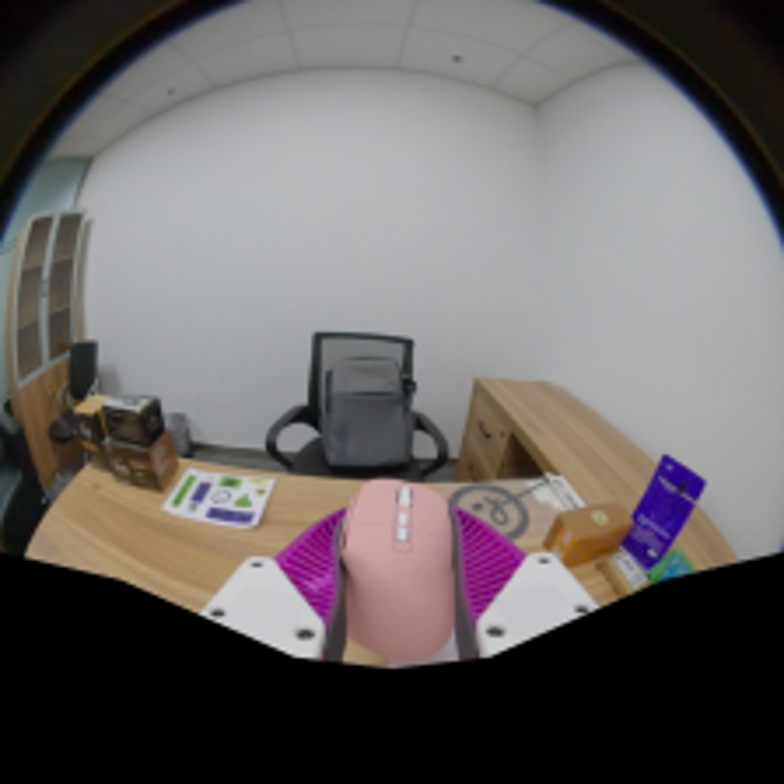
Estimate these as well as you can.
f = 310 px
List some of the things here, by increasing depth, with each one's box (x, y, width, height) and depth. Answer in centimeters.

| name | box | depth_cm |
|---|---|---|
| brown cardboard box | [542, 504, 92, 63] | 36.0 |
| white sticker sheet | [164, 469, 112, 59] | 46.2 |
| gray backpack | [322, 357, 94, 112] | 109.7 |
| black office chair | [266, 332, 182, 151] | 123.4 |

